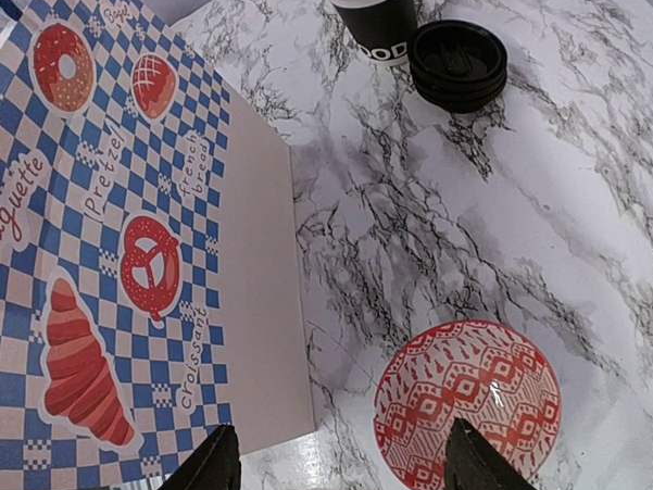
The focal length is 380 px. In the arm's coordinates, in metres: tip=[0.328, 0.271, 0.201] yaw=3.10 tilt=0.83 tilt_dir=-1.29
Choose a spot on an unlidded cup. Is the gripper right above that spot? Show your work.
Unlidded cup: pixel (382, 23)
Going straight down, the gripper lands at: (419, 400)
Offset right in the image ≈ 0.004 m
Offset up in the image ≈ 0.314 m
Image right, in the arm's axes = (cos(yaw), sin(yaw)) = (cos(3.10), sin(3.10)) = (-0.999, 0.042)
Image up, in the arm's axes = (-sin(yaw), cos(yaw)) = (-0.042, -0.999)
Move = offset right × image right + offset up × image up = 0.004 × (-0.999, 0.042) + 0.314 × (-0.042, -0.999) = (-0.017, -0.314) m
Target = tip + move = (0.328, 0.271) + (-0.017, -0.314) = (0.311, -0.043) m
Distance to move = √((-0.017)² + (-0.314)²) = 0.314 m
Lined up (within 0.02 m)? 0.314 ≥ 0.02, so no
